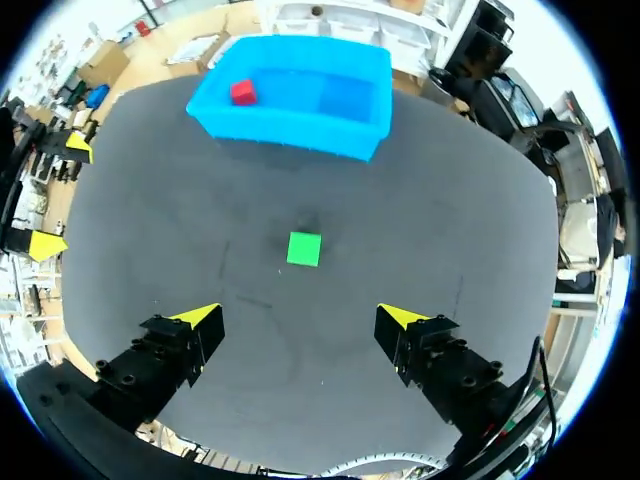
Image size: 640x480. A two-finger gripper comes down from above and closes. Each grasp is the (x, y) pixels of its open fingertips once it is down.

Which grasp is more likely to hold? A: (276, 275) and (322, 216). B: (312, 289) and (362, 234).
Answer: A

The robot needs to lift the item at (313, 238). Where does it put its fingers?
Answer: [[281, 246], [329, 253]]

